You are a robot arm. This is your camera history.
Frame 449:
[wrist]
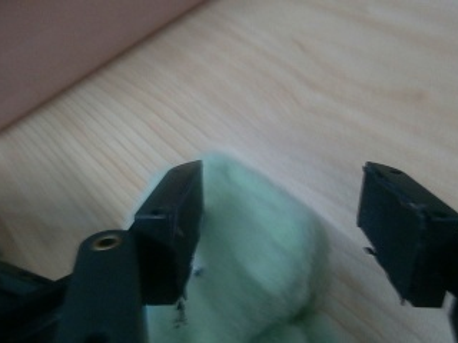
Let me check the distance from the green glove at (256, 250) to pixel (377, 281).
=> 56 mm
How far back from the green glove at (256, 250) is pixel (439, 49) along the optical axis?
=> 78 mm
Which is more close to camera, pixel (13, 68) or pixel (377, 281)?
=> Pixel (377, 281)
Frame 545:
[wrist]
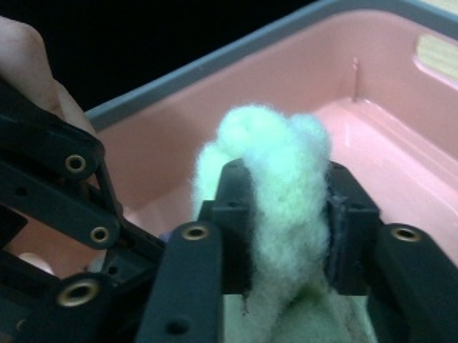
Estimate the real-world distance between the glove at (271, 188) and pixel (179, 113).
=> 150 mm
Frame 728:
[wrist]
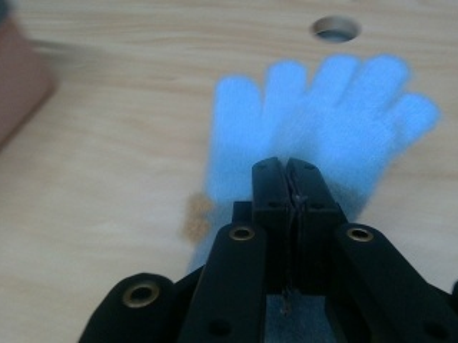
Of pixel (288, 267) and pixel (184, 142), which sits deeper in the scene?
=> Pixel (184, 142)
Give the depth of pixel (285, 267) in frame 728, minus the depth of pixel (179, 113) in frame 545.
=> -132 mm
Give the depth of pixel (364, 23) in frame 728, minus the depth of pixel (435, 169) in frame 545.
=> 114 mm
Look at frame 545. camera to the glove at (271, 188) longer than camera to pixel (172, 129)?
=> Nope
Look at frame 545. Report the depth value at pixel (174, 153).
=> 232 mm
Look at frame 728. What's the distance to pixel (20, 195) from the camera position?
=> 248 mm
